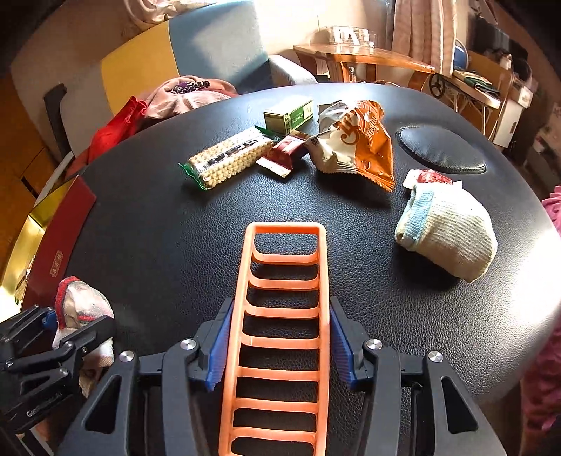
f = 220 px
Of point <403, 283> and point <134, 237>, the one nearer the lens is point <403, 283>.
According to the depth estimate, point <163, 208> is 0.20 m from the camera.
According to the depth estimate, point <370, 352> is 0.07 m from the camera.
